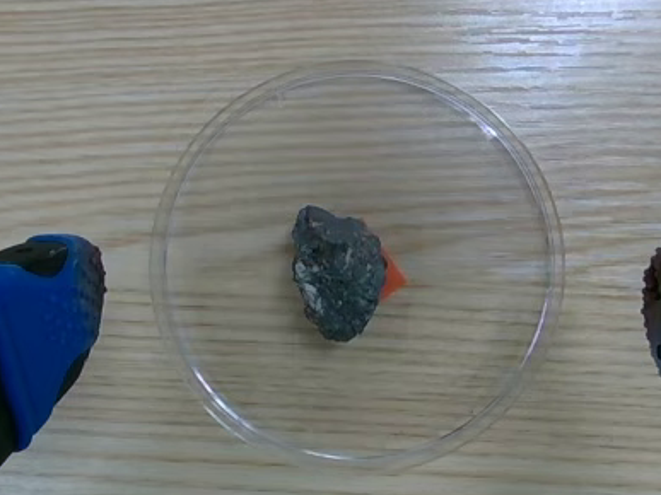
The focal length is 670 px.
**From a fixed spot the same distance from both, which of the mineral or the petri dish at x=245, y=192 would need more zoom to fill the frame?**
the mineral

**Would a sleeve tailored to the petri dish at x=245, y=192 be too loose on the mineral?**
yes

